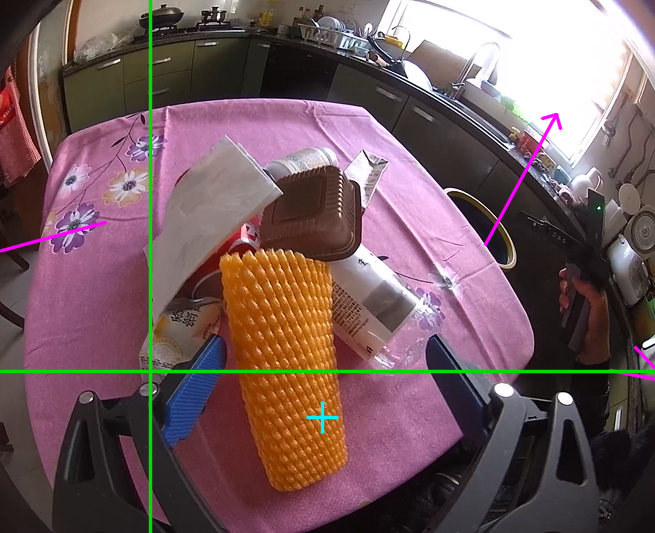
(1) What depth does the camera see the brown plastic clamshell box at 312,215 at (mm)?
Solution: 156
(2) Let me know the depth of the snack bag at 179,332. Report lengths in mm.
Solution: 129
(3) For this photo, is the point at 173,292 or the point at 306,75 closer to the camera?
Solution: point at 173,292
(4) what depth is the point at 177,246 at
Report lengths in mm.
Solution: 146
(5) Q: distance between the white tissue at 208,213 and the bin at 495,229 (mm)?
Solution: 647
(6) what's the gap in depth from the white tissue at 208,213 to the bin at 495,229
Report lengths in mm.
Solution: 386
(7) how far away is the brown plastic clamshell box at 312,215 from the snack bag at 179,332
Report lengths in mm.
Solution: 109
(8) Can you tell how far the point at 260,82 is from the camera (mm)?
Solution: 1303
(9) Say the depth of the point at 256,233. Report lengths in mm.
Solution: 166
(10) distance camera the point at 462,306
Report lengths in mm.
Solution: 257
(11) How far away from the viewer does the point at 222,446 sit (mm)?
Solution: 127
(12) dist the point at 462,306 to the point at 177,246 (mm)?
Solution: 285
